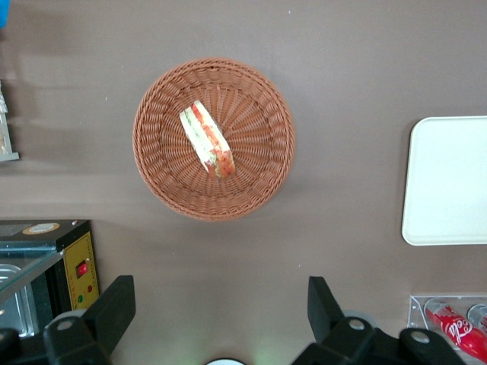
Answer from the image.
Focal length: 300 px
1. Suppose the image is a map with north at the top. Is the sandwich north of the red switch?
yes
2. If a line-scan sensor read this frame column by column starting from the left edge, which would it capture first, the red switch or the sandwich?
the red switch
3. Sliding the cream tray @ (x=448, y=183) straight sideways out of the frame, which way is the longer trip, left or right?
left
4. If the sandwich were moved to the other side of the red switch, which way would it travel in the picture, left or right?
left
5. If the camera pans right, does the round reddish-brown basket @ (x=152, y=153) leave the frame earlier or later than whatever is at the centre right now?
earlier
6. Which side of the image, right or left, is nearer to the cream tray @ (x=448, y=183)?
right
